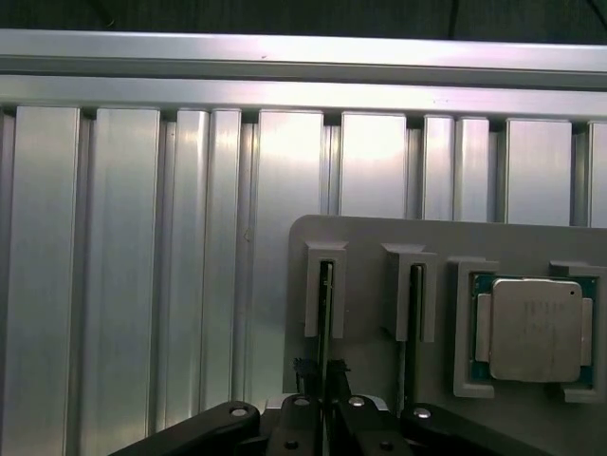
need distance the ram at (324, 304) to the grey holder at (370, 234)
4 centimetres
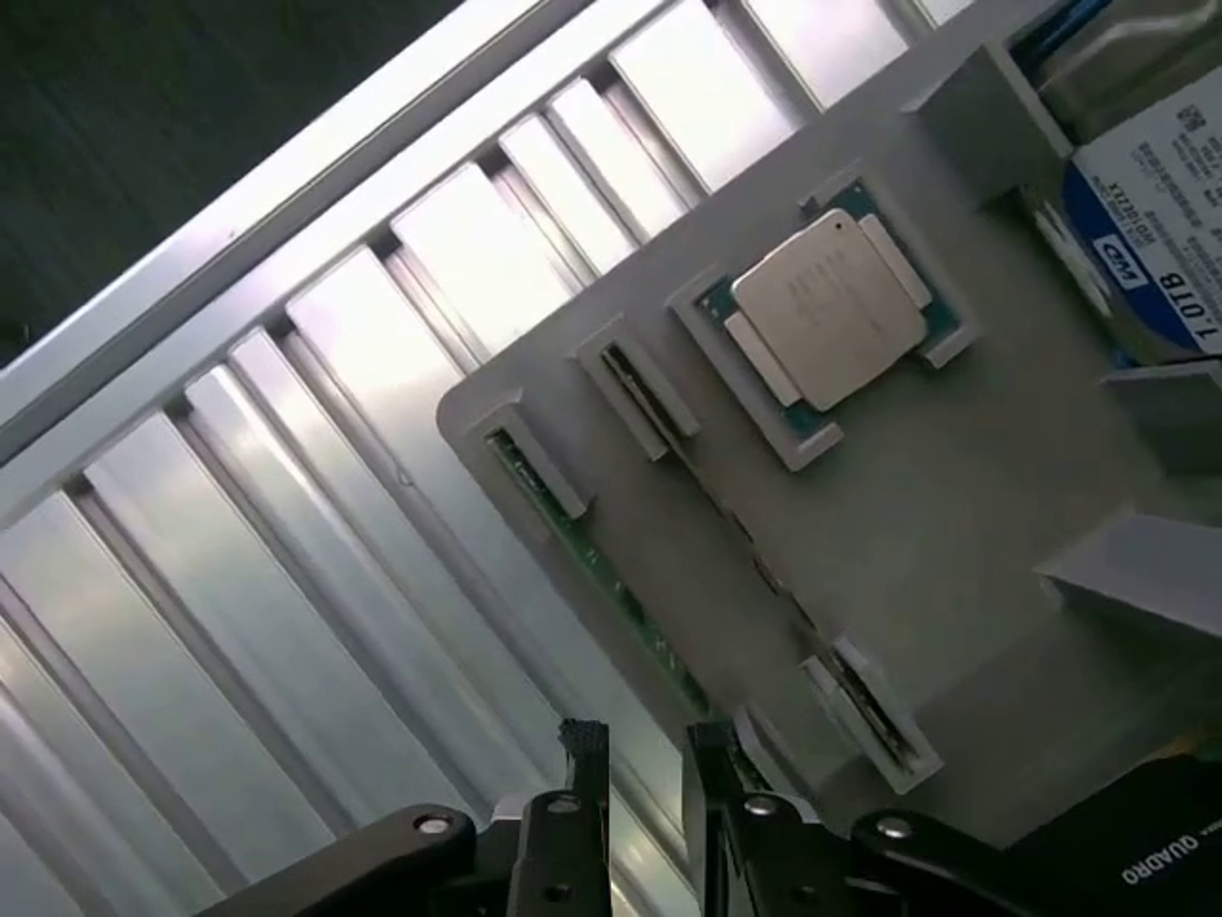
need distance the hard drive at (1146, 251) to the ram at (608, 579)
15 centimetres
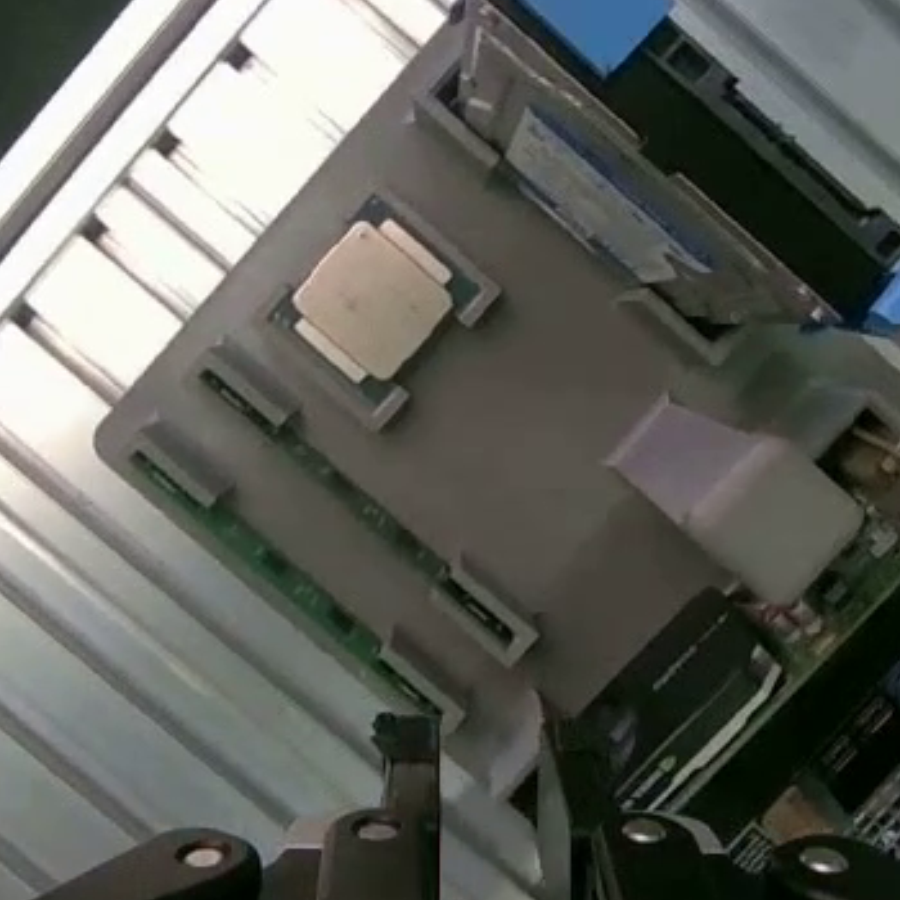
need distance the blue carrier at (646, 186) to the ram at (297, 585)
19 centimetres
